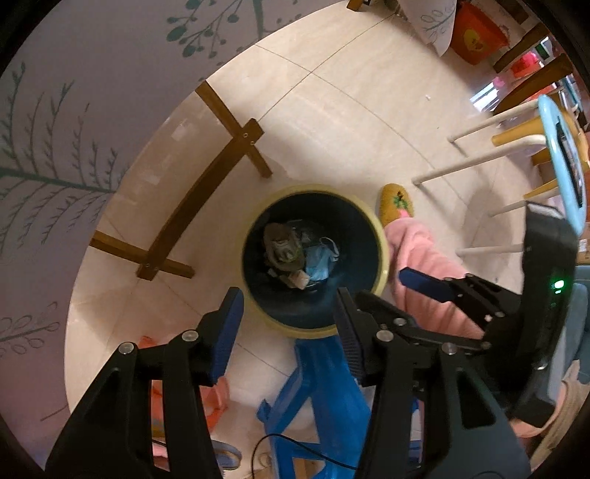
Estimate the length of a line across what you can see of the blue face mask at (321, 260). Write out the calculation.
Physical size ≈ 8.4 cm
Edge pixels: (311, 246), (330, 272)
Apparent size = √((330 - 311)² + (272 - 246)²) = 32 px
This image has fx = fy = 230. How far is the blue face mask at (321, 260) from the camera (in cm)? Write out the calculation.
Distance = focal length · physical size / apparent size = 230 · 8.4 / 32 = 60.4 cm
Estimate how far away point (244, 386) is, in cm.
59.1
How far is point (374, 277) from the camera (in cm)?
36.2
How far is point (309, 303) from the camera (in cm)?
49.4
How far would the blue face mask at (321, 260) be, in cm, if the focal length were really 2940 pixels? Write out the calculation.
Distance = focal length · physical size / apparent size = 2940 · 8.4 / 32 = 771.8 cm
